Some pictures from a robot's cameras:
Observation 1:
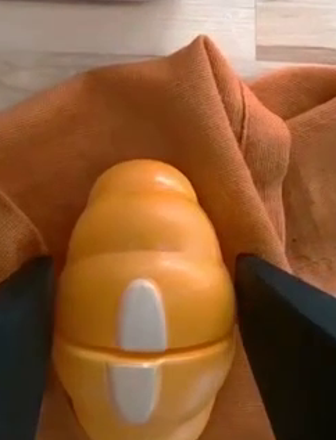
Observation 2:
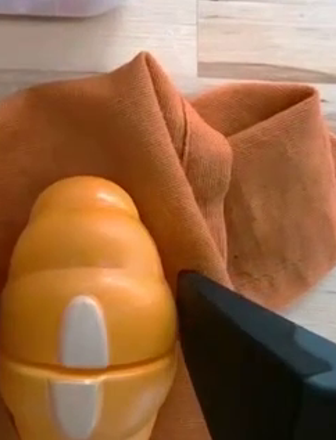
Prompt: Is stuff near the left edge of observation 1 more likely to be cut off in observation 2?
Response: yes

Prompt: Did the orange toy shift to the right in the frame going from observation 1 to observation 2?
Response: no

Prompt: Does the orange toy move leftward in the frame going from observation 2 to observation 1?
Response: no

